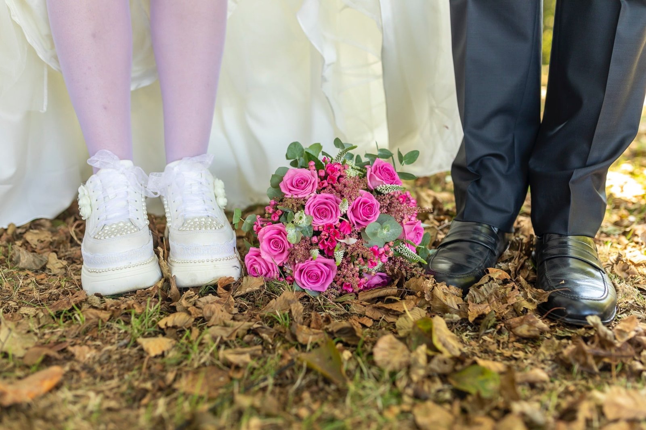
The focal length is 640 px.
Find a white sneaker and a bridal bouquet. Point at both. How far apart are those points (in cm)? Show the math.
White sneaker: pixel (116, 228), depth ≈ 84.6 cm
Bridal bouquet: pixel (338, 222), depth ≈ 82.3 cm
Offset across the image ≈ 29.0 cm
Depth offset = 84.6 - 82.3 = 2.3 cm
Distance = sqrt(offset across the image^2 + depth offset^2) = sqrt(29.0^2 + 2.3^2) = 29.1 cm
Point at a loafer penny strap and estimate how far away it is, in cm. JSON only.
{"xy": [570, 253], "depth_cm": 86.1}
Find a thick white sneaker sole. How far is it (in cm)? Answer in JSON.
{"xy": [121, 278], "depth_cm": 83.5}
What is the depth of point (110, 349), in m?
0.72
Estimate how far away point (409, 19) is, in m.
1.10
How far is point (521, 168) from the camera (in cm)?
95.3
